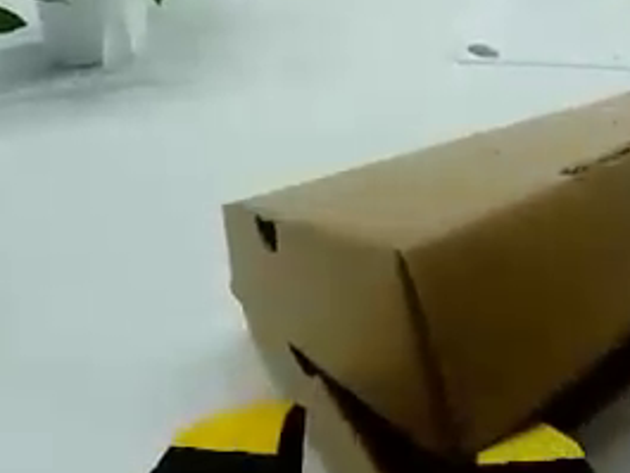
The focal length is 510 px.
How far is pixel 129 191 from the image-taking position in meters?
0.372

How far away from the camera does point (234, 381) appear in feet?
0.844

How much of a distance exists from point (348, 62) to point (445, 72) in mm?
110

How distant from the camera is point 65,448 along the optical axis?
0.223m

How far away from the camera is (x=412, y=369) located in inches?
3.37

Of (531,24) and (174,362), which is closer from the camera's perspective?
(174,362)

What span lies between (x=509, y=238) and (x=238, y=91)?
43.6cm

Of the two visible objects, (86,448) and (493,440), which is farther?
(86,448)

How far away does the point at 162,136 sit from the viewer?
0.426 meters

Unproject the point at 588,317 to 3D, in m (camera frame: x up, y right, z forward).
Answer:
(-0.018, 0.055, 0.091)

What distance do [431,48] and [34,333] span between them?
0.517m

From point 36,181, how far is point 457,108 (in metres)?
0.395

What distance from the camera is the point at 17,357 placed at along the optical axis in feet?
0.853

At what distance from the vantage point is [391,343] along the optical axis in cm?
9.1

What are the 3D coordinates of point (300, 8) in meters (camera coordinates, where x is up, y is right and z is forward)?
(0.326, -0.027, 0.670)

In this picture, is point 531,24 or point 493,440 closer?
point 493,440

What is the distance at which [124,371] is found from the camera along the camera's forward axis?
259 mm

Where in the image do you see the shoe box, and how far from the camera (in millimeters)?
(524, 260), 87 millimeters
